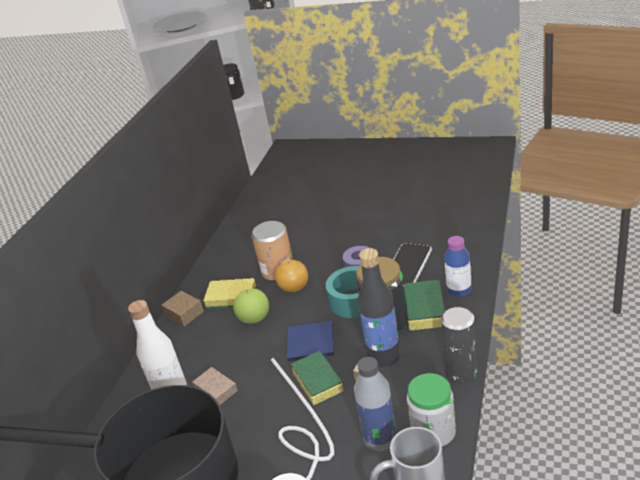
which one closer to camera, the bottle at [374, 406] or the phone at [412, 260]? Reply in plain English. the bottle
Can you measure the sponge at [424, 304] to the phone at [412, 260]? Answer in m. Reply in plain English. ~0.17m
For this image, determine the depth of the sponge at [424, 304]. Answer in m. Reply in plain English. Roughly 1.38m.
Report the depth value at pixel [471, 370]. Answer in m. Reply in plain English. It's 1.23m away.
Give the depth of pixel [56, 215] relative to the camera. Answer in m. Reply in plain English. Roughly 1.39m.
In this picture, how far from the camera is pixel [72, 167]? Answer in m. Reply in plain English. About 4.14m from the camera.
